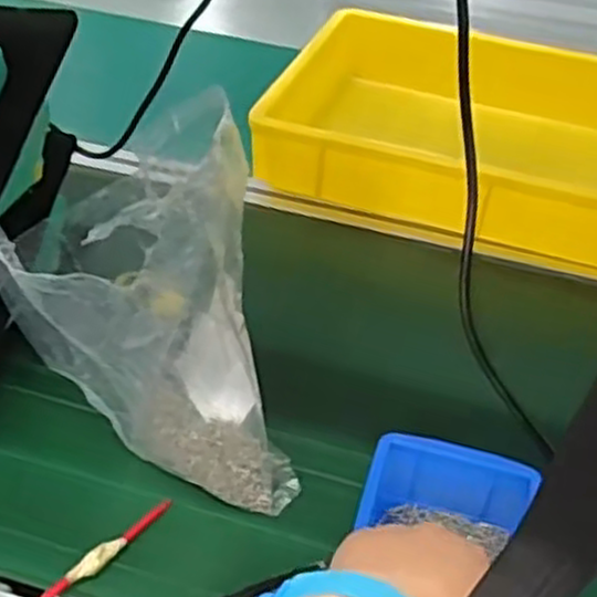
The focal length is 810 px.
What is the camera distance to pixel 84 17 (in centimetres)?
140.3

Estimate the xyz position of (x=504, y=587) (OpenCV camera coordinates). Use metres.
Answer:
(0.065, 0.091, 0.254)

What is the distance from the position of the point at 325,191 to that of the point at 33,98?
27.8 centimetres

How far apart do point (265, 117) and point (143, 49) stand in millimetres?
876

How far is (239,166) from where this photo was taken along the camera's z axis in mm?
476

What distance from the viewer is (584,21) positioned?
2177 mm

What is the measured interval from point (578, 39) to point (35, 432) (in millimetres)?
2043

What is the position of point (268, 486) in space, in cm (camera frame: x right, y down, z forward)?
(-1.9, 11.8, 50.6)

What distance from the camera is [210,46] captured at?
1.698 metres

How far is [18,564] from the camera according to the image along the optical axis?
0.661 metres

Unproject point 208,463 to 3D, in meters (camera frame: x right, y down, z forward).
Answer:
(-0.058, 0.106, 0.521)

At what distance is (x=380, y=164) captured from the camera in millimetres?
735

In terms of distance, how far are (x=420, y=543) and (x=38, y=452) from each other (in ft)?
0.912

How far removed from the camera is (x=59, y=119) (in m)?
1.377

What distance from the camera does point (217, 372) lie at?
0.565 meters

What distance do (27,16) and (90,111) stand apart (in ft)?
2.879

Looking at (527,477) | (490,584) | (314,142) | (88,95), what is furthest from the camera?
(88,95)

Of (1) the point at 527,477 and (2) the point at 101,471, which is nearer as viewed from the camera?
(1) the point at 527,477

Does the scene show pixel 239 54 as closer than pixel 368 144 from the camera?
No

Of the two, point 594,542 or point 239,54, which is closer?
point 594,542

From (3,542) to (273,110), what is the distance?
1.422 ft

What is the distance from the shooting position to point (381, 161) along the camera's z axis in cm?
73.4

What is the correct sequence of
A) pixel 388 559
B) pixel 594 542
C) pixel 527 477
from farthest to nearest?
1. pixel 527 477
2. pixel 388 559
3. pixel 594 542
